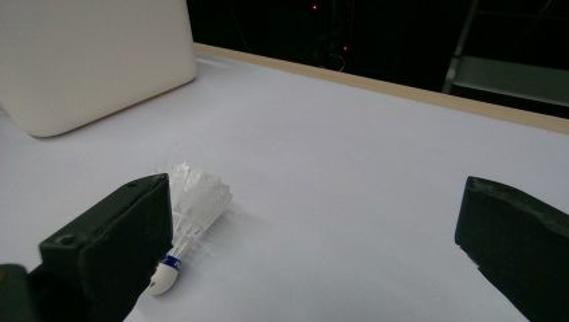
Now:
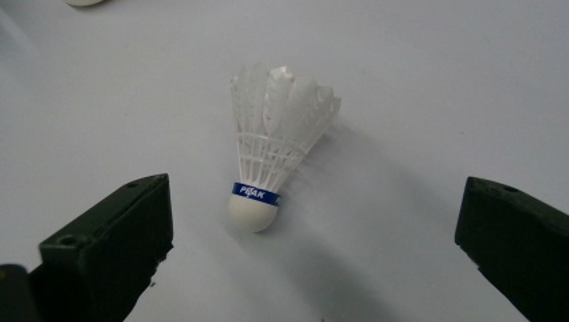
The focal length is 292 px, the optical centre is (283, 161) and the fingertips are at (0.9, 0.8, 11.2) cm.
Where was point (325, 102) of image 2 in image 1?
[215, 187]
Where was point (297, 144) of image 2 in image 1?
[196, 220]
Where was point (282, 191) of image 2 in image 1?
[187, 263]
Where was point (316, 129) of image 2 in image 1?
[209, 206]
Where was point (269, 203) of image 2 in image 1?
[170, 265]
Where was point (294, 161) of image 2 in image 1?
[196, 234]
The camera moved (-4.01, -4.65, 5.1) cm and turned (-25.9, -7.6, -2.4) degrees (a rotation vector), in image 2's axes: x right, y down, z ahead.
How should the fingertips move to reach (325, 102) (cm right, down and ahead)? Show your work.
In image 1: (215, 187)
Lens distortion: small
With the camera's turn undone = (215, 187) rotated by (25.9, 7.6, 2.4) degrees = (254, 49)
Disparity in x = 254 - 325 = -71 px
Pixels from centre = 254 - 283 = -29 px
Depth = (focal length * move right - pixels from centre * move ahead) / disparity = (292 * (-4.01) - (-29) * 5.1) / (-71) = (-1170.92 - (-147.9)) / (-71) = -1023.02 / (-71) = 14.4 cm
Right of the camera = (x - centre x) * depth / focal length = (325 - 283) * 14.4 / 292 = 2.1 cm
Down from the camera = (y - centre y) * depth / focal length = (102 - 161) * 14.4 / 292 = -2.9 cm
From the fingertips = (right, down, depth) - fingertips = (2.1, -2.9, 14.4) - (0.9, 0.8, 11.2) = (1.2, -3.7, 3.2) cm
If I closed now, would that point be between the fingertips? no
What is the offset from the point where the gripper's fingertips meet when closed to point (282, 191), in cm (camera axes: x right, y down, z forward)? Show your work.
In image 1: (187, 263)
Lens distortion: small
With the camera's turn undone = (187, 263) rotated by (25.9, 7.6, 2.4) degrees = (231, 123)
Disparity in y = 123 - 191 = -68 px
Pixels from centre = 123 - 161 = -38 px
Depth = (focal length * move down - pixels from centre * move ahead) / disparity = (292 * (-4.65) - (-38) * 5.1) / (-68) = (-1357.8 - (-193.8)) / (-68) = -1164 / (-68) = 17.1 cm
Right of the camera = (x - centre x) * depth / focal length = (282 - 283) * 17.1 / 292 = -0.1 cm
Down from the camera = (y - centre y) * depth / focal length = (191 - 161) * 17.1 / 292 = 1.8 cm
From the fingertips = (right, down, depth) - fingertips = (-0.1, 1.8, 17.1) - (0.9, 0.8, 11.2) = (-1.0, 1.0, 5.9) cm
If I closed now, would that point be between the fingertips? no
